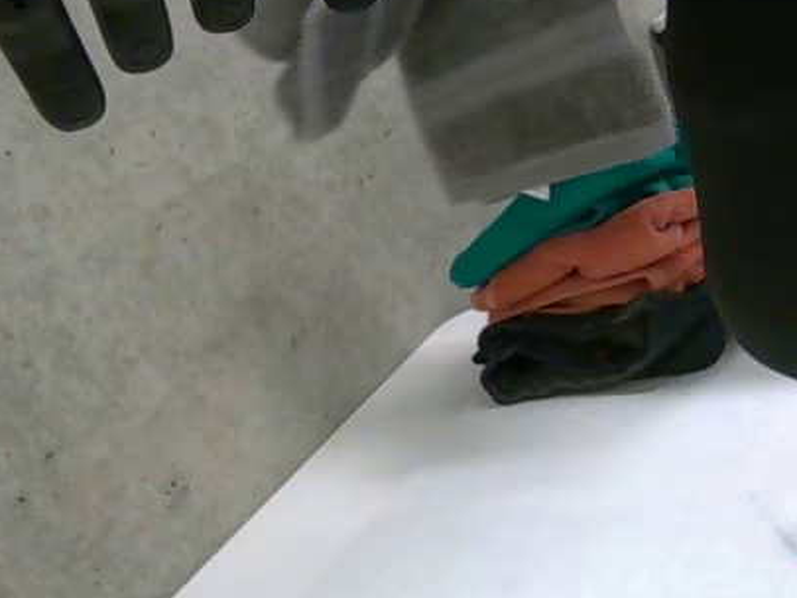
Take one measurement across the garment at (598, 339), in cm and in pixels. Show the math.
True span ≈ 5.9 cm
Edge pixels: (594, 312), (606, 385)
Apparent span = √((606 − 594)² + (385 − 312)²) = 74 px
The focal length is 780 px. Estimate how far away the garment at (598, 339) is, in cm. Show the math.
Distance from the camera = focal length × true span ÷ apparent span = 780 × 5.9 ÷ 74 = 62.2 cm
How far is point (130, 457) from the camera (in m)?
0.687
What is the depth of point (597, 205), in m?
0.606
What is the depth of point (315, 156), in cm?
91.3
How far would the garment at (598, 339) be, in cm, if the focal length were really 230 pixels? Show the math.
Distance from the camera = focal length × true span ÷ apparent span = 230 × 5.9 ÷ 74 = 18.3 cm
